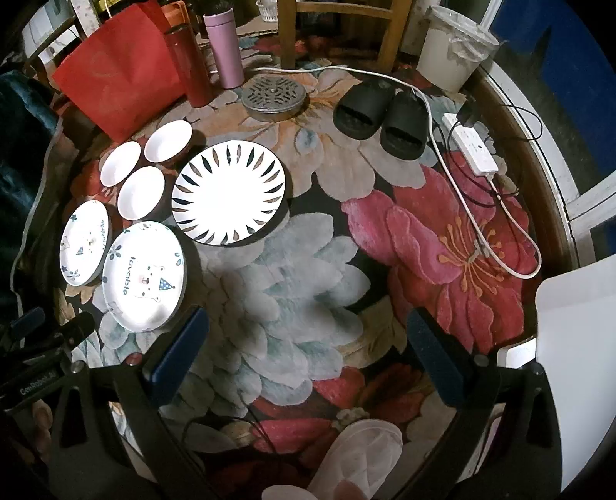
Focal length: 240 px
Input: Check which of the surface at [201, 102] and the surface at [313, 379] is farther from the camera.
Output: The surface at [201, 102]
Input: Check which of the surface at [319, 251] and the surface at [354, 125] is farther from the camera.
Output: The surface at [354, 125]
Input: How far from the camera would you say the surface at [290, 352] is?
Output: 31.8 cm
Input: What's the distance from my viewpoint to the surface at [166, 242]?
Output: 34.9 cm
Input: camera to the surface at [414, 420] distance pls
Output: 28.2 cm
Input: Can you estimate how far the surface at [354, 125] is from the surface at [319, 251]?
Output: 26.5 cm
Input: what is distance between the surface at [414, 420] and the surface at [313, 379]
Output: 19.8 cm
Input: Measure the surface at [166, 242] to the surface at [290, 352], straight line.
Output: 26.8 cm
